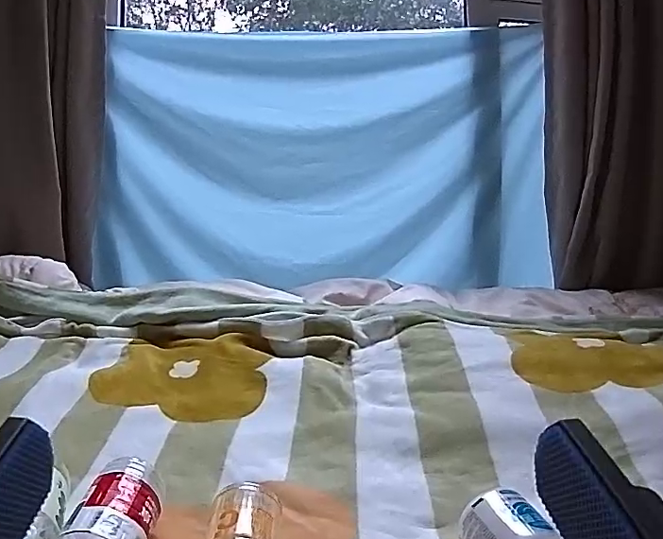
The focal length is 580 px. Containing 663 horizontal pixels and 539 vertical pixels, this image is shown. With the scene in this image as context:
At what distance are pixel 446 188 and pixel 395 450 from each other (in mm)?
832

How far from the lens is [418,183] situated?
1298 mm

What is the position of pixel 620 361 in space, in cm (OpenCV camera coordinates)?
(37.5, 11.9, 68.1)

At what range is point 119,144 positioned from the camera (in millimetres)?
1279

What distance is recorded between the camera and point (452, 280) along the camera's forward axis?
1.337 metres

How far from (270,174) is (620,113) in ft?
2.535

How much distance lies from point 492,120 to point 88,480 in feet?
3.655

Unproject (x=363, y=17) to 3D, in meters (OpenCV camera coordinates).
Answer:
(0.081, -0.586, 1.268)

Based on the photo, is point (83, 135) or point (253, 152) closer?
point (83, 135)

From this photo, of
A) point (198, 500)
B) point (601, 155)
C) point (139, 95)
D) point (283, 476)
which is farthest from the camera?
point (139, 95)

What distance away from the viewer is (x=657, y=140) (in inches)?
41.99

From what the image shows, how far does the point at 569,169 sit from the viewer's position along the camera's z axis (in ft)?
3.718

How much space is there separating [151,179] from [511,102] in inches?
33.62

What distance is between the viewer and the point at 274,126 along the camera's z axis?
127.3cm

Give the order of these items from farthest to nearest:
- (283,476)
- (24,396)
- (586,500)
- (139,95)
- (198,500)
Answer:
(139,95), (24,396), (283,476), (198,500), (586,500)

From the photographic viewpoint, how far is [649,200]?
1.100 metres

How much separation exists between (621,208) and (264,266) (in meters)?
0.803

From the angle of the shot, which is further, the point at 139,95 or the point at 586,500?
the point at 139,95

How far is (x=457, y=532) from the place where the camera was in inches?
17.84

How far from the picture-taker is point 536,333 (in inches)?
31.94

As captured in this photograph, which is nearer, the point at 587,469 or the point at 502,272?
the point at 587,469

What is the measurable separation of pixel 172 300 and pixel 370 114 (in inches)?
25.07

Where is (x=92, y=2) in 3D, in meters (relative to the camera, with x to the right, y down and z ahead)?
(-0.503, -0.573, 1.072)
